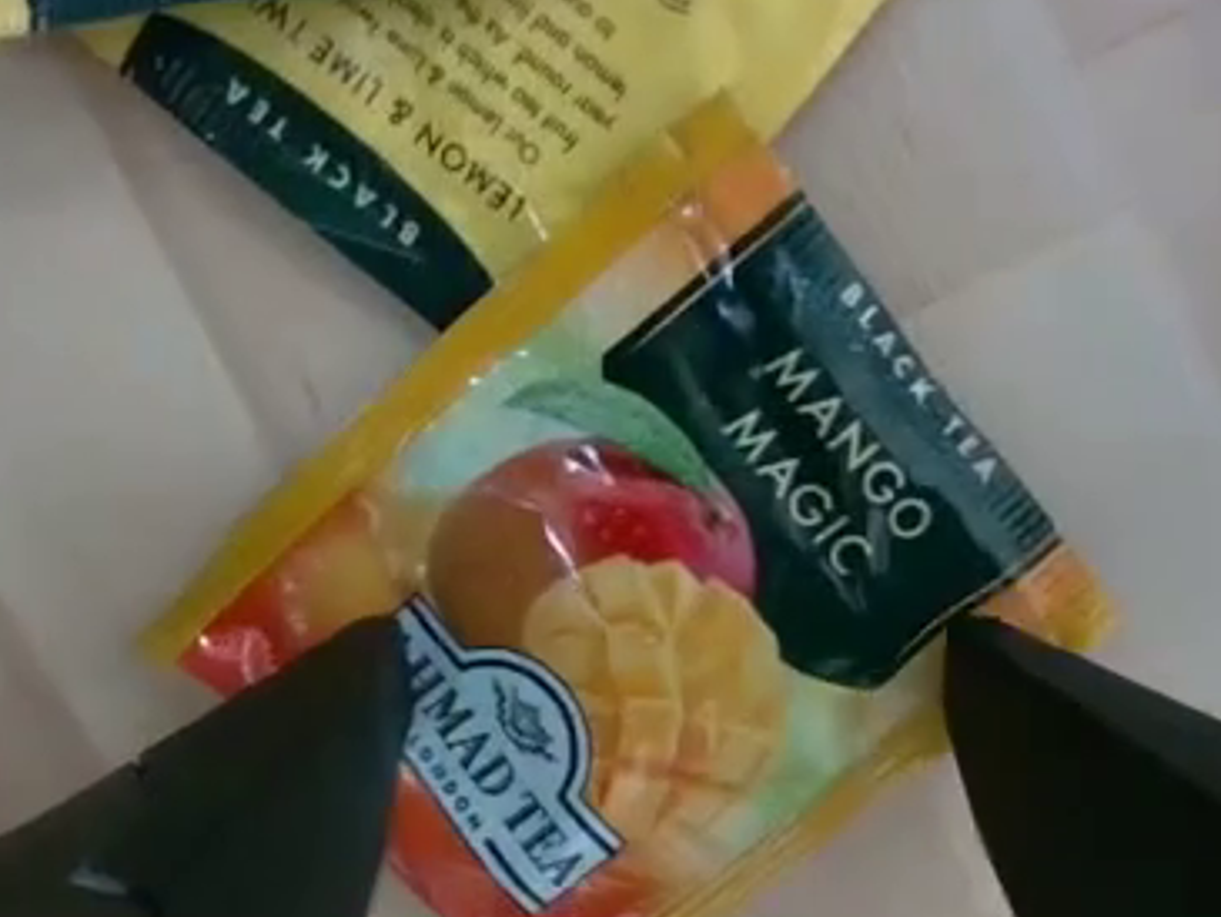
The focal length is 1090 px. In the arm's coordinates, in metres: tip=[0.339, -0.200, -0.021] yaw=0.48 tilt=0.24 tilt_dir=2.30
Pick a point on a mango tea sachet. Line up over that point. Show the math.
Mango tea sachet: at (650, 650)
Spot straight below the gripper: (698, 677)
Error right in the image: about -0.005 m
Error up in the image: about 0.008 m
Image right, in the arm's axes = (cos(yaw), sin(yaw)) = (cos(0.48), sin(0.48)) = (0.887, 0.462)
Image up, in the arm's axes = (-sin(yaw), cos(yaw)) = (-0.462, 0.887)
Move = error right * image right + error up * image up = -0.005 * (0.887, 0.462) + 0.008 * (-0.462, 0.887) = (-0.008, 0.005) m
New position = tip + move = (0.339, -0.200) + (-0.008, 0.005) = (0.331, -0.195) m
Length of the move = sqrt((-0.008)^2 + 0.005^2) = 0.009 m
Already lined up (within 0.02 m)? 0.009 < 0.02, so yes
